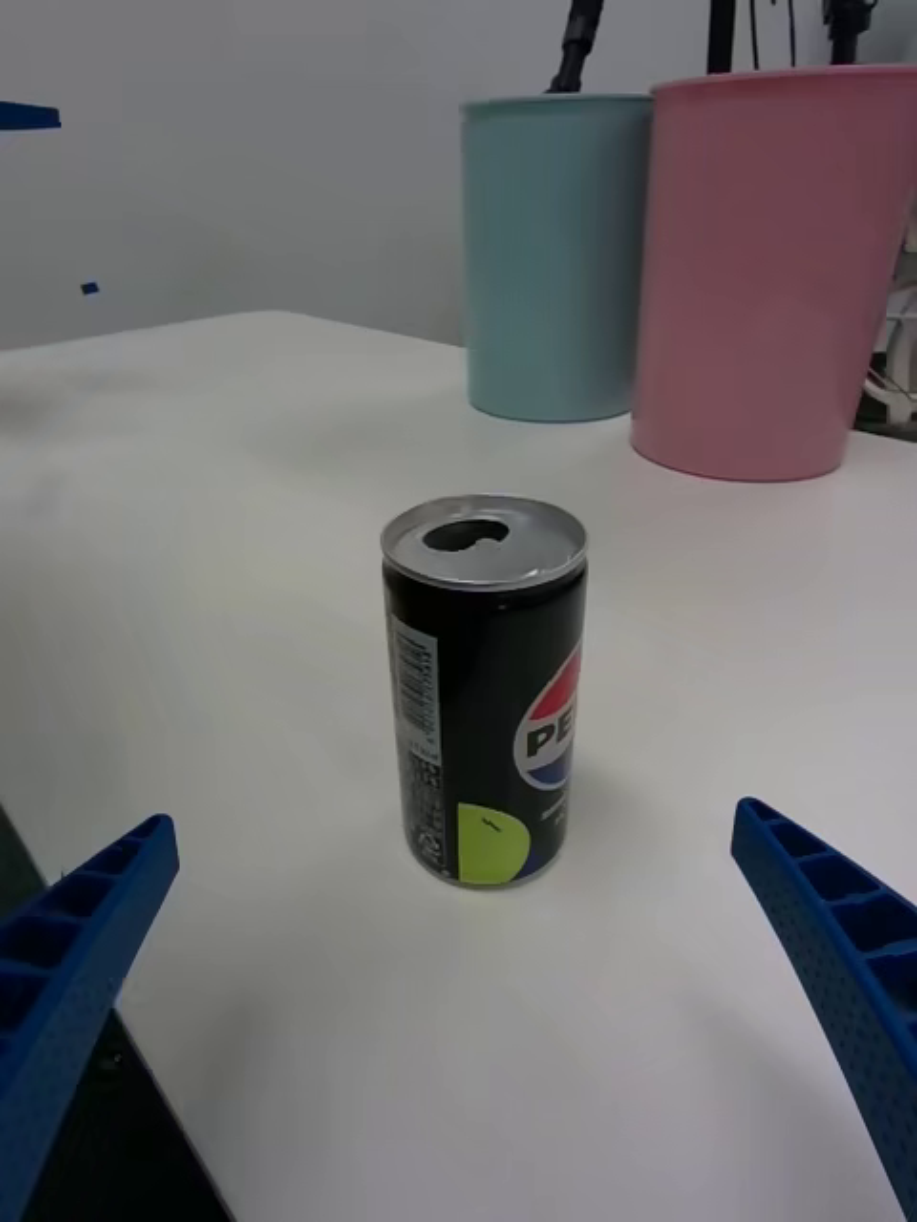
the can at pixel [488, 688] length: 113 millimeters
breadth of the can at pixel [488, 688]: 49 millimeters
